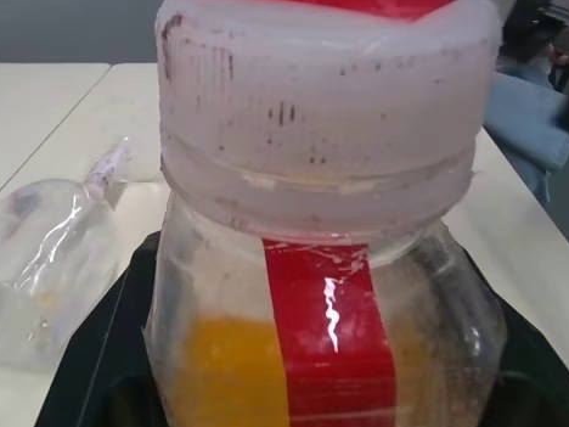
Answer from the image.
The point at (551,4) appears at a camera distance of 3.9 inches.
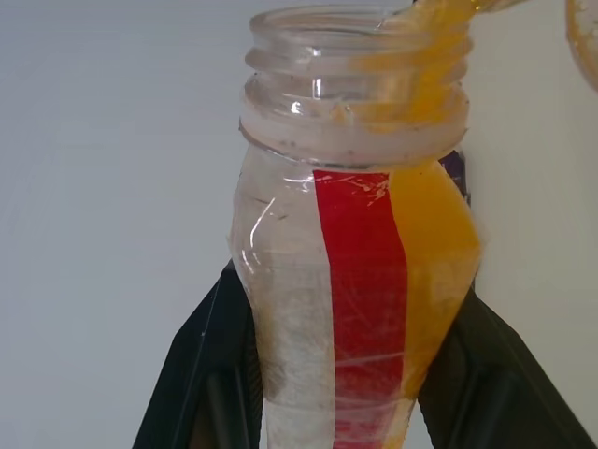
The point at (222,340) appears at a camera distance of 2.4 inches.
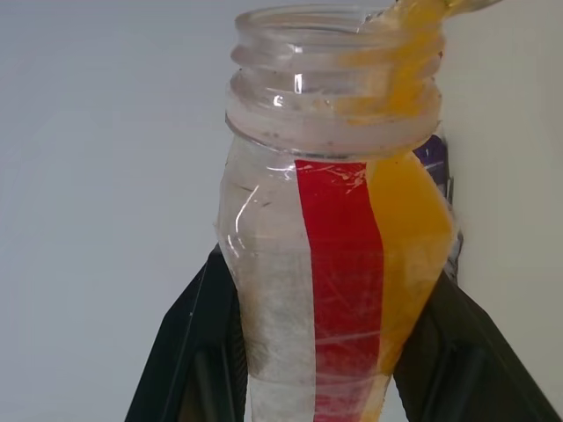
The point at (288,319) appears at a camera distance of 2.5 inches.
